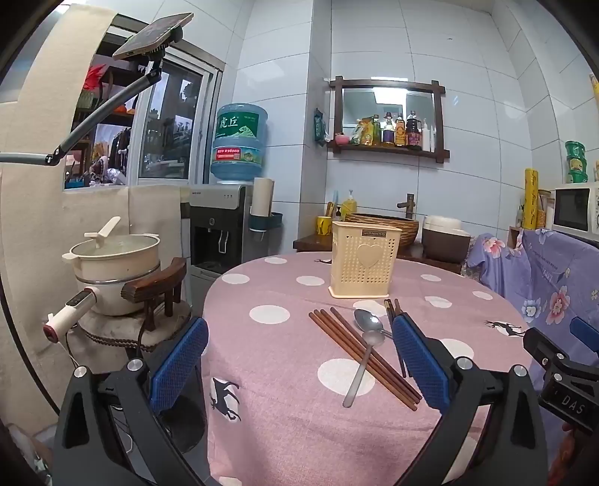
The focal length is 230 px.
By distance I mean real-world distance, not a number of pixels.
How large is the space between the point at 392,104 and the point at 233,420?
163.2cm

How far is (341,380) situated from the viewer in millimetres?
235

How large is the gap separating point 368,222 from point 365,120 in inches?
28.16

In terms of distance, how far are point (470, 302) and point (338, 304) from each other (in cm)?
34.4

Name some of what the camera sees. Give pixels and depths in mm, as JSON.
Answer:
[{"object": "steel spoon", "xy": [374, 338], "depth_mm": 321}, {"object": "round table", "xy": [292, 423], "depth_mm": 173}, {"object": "cream perforated utensil holder", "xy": [363, 260], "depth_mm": 455}]

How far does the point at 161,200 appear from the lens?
895mm

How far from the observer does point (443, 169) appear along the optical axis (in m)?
1.138

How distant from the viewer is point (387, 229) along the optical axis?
1.450 feet

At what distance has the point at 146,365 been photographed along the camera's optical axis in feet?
0.201

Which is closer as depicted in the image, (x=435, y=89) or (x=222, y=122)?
(x=222, y=122)

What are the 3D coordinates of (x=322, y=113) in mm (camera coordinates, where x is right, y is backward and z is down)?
(136, -1193, -818)

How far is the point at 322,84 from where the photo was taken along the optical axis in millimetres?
1157

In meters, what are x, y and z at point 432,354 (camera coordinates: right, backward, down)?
(0.050, -0.070, 0.040)

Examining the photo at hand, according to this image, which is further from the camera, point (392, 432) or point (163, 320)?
point (163, 320)

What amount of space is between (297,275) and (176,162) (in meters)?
0.914

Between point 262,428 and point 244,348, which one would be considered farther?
point 244,348

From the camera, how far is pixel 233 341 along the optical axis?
300 millimetres

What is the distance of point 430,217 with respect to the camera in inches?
33.55
